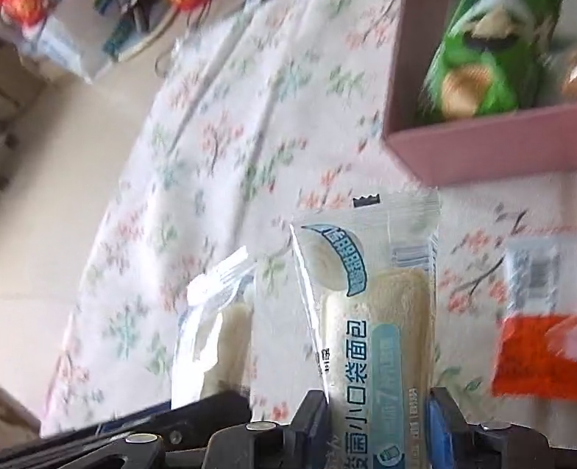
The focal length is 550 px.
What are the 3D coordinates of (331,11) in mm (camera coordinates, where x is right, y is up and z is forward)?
(28, 171, 398)

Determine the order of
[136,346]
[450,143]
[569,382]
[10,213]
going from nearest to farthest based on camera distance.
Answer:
1. [569,382]
2. [450,143]
3. [136,346]
4. [10,213]

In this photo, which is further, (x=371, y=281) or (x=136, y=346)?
(x=136, y=346)

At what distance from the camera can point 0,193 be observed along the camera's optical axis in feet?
6.36

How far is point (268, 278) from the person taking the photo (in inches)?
12.20

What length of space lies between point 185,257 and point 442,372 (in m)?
0.20

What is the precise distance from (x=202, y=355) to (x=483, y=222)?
13.6 cm

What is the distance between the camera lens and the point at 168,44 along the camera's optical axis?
146.9 centimetres

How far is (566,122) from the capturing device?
19.6 cm

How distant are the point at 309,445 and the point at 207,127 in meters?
0.36

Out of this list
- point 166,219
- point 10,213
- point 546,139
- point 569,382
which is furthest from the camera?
point 10,213

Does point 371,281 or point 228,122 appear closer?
point 371,281

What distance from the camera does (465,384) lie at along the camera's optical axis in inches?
8.24

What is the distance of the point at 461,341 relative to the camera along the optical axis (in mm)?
220

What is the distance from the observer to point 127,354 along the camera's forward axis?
0.36m

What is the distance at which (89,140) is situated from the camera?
1549mm

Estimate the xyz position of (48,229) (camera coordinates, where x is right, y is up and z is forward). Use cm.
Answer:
(-68.6, 2.3, 146.1)

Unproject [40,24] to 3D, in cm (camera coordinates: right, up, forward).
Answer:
(-80.0, 65.9, 152.7)

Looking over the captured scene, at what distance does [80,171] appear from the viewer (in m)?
1.49

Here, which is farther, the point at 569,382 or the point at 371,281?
the point at 569,382

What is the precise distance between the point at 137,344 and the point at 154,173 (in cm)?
15.3

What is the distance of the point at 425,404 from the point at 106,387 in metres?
0.30

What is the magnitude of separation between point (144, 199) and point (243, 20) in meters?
0.19
